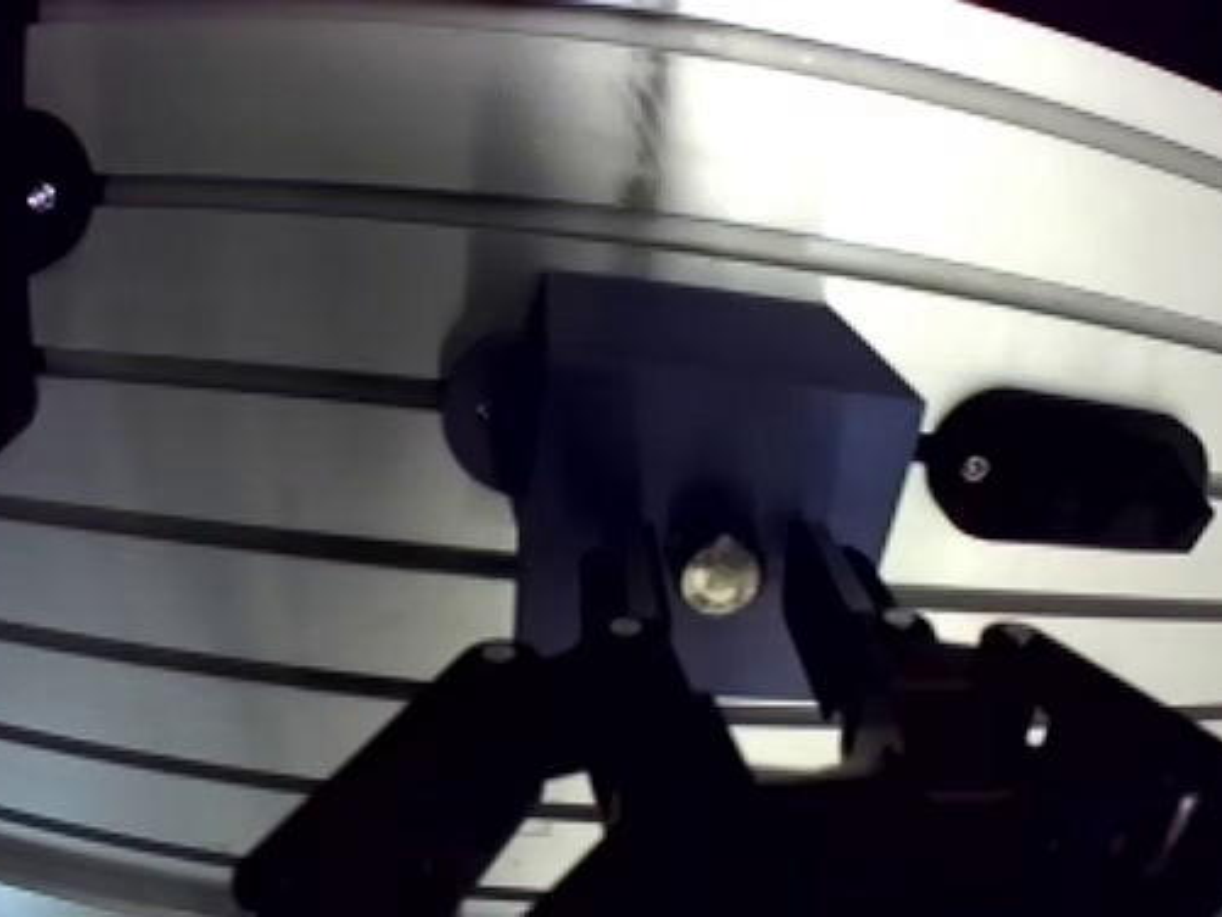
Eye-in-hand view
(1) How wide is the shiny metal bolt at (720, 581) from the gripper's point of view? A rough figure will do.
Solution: approximately 15 mm
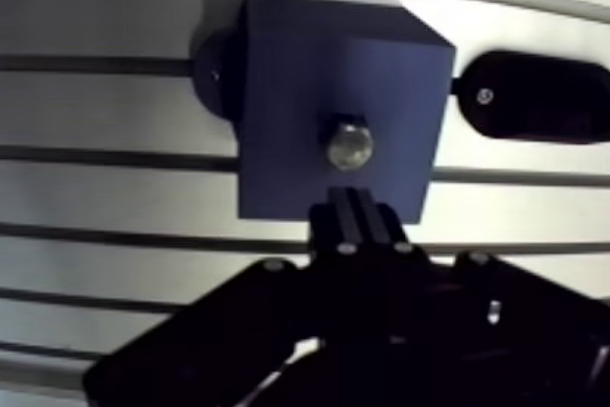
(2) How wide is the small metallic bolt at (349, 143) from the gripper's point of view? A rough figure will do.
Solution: approximately 16 mm
